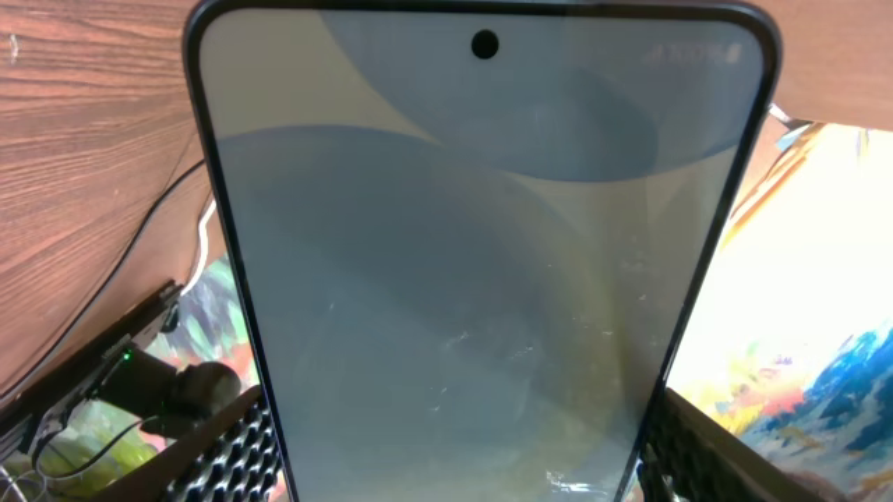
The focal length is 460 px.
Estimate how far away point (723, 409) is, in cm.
124.0
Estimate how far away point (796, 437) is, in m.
1.281
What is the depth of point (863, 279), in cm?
106.9
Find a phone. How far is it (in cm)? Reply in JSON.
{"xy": [479, 154], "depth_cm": 6.4}
